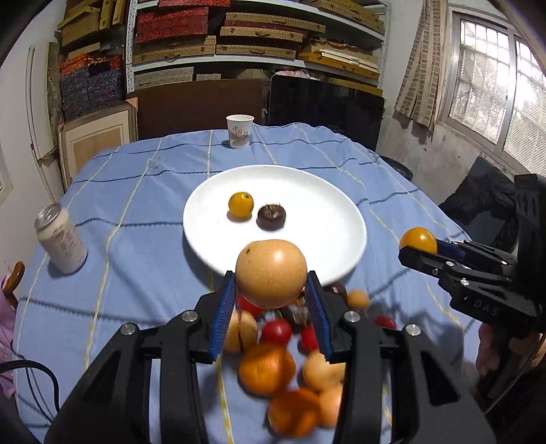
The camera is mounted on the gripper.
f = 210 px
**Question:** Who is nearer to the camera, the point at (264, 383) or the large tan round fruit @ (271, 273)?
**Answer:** the large tan round fruit @ (271, 273)

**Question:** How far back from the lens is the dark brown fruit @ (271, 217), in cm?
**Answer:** 28.8 cm

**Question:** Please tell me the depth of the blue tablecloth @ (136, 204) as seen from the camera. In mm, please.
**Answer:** 321 mm

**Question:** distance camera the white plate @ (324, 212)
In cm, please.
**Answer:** 33.9 cm

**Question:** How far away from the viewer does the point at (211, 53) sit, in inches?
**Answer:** 36.7 in

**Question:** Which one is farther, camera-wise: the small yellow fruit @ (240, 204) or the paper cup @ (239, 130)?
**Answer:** the paper cup

